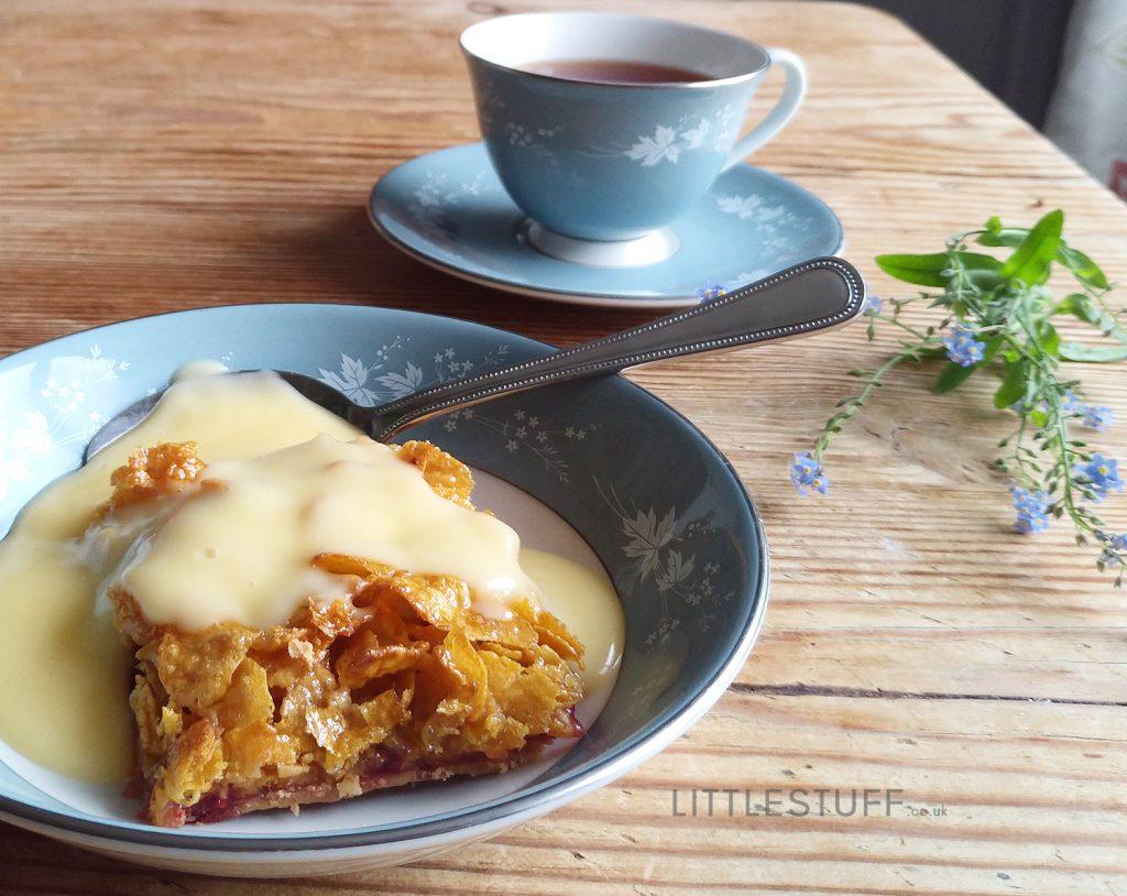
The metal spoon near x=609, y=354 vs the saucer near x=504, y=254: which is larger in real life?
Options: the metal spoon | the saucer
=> the metal spoon
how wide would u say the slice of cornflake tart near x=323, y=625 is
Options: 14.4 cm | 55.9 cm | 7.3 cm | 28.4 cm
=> 7.3 cm
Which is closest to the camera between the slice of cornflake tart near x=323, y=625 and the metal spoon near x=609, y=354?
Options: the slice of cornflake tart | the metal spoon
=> the slice of cornflake tart
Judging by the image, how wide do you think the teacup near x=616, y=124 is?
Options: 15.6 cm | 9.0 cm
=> 9.0 cm
